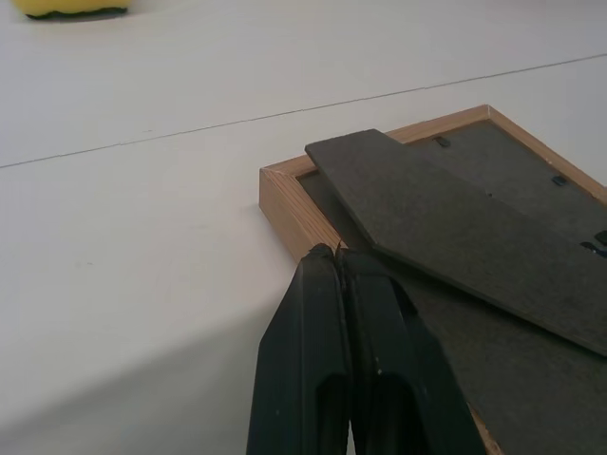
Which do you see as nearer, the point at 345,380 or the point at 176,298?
the point at 345,380

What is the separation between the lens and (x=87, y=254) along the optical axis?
0.132 meters

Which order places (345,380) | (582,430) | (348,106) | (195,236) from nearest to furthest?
(345,380) < (582,430) < (195,236) < (348,106)

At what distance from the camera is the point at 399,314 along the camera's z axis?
6.7 cm

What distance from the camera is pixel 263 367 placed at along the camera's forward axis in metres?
0.062

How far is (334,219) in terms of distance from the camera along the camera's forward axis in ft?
0.410

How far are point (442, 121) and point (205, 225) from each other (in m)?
0.132

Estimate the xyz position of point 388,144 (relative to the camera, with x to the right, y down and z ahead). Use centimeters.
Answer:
(3.3, -3.2, 14.5)

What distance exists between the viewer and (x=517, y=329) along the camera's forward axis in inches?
4.32

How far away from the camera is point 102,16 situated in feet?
0.863

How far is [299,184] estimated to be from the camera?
0.133m

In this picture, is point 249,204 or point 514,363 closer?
point 514,363

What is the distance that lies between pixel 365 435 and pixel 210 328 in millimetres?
69

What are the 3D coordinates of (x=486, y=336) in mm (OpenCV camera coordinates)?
(52, 31, 106)

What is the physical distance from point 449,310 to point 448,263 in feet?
0.045

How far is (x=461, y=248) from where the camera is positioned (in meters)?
0.114

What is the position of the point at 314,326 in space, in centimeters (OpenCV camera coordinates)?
(0.2, 1.7, 6.4)

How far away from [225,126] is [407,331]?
0.532 feet

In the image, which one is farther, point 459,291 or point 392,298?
point 459,291

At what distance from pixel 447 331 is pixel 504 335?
0.059 feet

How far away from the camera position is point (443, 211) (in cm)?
12.4

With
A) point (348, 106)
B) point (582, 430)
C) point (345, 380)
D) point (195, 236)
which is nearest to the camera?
point (345, 380)
